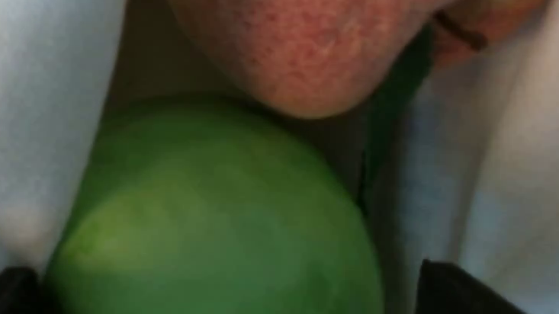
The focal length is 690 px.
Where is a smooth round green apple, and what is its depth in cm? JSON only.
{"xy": [211, 280], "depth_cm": 10.4}
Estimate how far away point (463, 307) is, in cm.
9.8
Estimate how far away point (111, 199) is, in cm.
10.9
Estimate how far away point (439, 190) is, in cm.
14.0
